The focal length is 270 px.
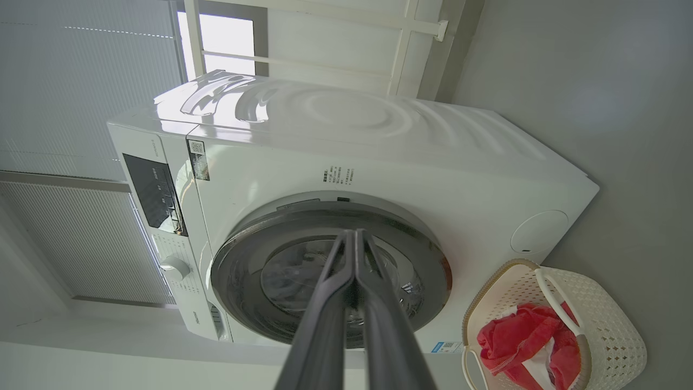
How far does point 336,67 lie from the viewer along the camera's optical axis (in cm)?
116.2

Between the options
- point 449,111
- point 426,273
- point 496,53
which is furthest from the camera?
point 496,53

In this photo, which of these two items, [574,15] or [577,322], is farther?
[574,15]

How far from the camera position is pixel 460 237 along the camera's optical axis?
1.575 feet

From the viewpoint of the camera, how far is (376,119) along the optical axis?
1.759 ft

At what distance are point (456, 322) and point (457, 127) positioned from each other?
1.495 feet

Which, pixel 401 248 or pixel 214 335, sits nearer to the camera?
pixel 401 248

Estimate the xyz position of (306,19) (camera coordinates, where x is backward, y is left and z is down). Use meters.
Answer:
(-1.060, 0.147, -0.694)

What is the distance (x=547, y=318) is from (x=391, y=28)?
1094 mm

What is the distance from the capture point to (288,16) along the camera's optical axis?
105.6cm

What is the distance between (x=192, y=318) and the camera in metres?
0.67

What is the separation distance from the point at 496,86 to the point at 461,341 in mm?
747

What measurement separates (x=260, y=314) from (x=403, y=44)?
1.05 metres

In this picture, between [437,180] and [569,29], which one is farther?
[569,29]

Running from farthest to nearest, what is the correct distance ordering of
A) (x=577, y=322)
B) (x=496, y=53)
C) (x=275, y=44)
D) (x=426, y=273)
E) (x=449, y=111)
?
(x=275, y=44)
(x=496, y=53)
(x=449, y=111)
(x=426, y=273)
(x=577, y=322)

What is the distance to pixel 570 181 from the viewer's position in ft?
1.38

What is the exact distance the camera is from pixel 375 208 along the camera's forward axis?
406 millimetres

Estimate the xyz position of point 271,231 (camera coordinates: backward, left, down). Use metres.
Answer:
(-0.432, 0.116, 0.062)

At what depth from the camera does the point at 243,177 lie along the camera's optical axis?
41.9cm

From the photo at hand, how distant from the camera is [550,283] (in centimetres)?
42.4

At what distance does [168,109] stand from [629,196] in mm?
779

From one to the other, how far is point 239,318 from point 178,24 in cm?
116.7

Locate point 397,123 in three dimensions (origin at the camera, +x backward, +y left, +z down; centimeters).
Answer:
(-53.3, -10.8, -13.7)
